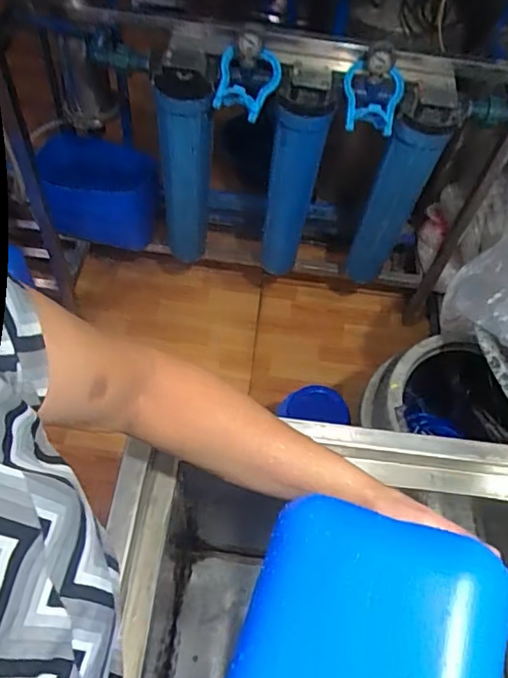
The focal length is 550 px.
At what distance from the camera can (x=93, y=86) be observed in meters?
1.30

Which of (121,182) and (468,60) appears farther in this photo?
(121,182)

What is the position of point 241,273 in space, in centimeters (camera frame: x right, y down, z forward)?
(-4.4, -23.6, 198.0)

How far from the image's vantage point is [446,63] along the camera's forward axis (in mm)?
1099

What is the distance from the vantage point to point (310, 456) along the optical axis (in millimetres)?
462

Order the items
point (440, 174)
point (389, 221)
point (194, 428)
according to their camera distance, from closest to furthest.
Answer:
point (194, 428)
point (389, 221)
point (440, 174)

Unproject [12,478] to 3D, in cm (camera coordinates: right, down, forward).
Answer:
(-11.5, 6.6, 25.9)

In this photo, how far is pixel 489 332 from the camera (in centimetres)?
85.1

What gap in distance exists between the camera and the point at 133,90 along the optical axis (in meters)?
2.09

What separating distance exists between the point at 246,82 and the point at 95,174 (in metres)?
0.61

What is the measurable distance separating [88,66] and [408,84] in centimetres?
70.9

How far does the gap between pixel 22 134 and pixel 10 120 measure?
0.04 meters

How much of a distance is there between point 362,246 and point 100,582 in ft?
4.39

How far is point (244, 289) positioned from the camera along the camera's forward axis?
1972 millimetres

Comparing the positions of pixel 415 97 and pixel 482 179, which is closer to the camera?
pixel 415 97

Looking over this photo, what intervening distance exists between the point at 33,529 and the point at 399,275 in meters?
1.72

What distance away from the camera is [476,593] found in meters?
0.33

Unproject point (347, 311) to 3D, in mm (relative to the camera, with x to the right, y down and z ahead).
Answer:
(340, -101, 1995)

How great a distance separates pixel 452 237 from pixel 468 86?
1.897ft

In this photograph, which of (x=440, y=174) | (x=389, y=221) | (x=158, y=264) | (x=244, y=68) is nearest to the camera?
(x=244, y=68)

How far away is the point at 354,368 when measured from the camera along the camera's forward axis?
1803mm

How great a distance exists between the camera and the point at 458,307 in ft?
3.08

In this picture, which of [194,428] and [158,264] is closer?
[194,428]
